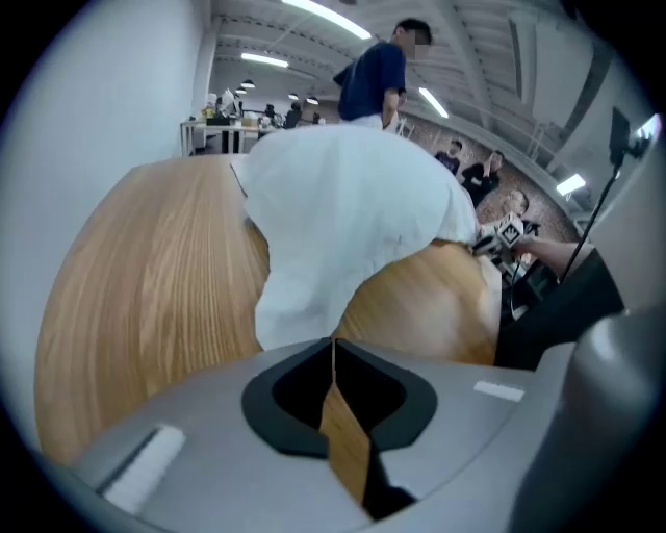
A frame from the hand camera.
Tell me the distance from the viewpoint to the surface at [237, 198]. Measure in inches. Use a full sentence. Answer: The image puts the surface at [237, 198] at a depth of 9.2 in.
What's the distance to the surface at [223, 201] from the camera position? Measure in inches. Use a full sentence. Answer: From where the picture was taken, the surface at [223, 201] is about 8.6 in away.
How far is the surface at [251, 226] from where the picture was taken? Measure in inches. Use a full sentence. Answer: From where the picture was taken, the surface at [251, 226] is about 7.9 in away.
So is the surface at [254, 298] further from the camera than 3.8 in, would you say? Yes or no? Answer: yes
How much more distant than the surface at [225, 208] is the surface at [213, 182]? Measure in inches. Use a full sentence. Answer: The surface at [213, 182] is farther from the camera than the surface at [225, 208] by 1.6 in.
